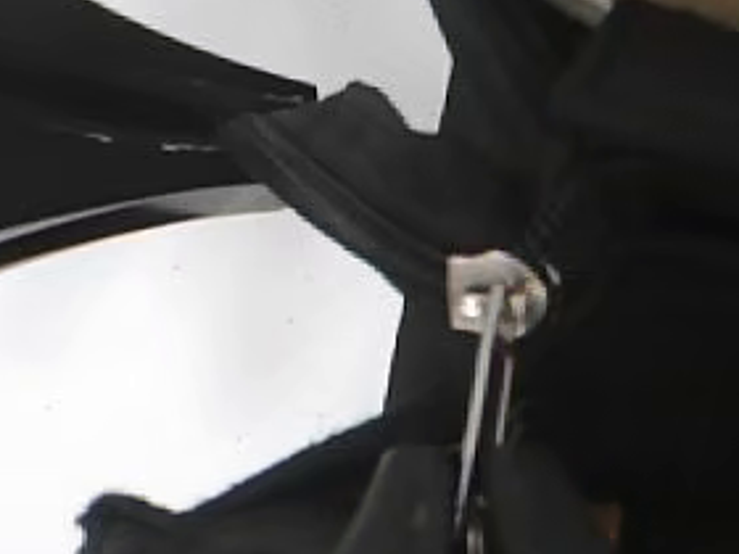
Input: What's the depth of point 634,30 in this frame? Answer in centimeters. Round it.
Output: roughly 16 cm
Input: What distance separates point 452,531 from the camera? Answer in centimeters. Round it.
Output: roughly 10 cm
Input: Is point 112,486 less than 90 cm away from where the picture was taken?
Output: yes
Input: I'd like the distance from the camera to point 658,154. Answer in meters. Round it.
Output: roughly 0.15 m
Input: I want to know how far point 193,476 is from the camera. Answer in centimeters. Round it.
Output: roughly 36 cm
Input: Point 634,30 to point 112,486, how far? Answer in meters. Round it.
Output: roughly 0.25 m
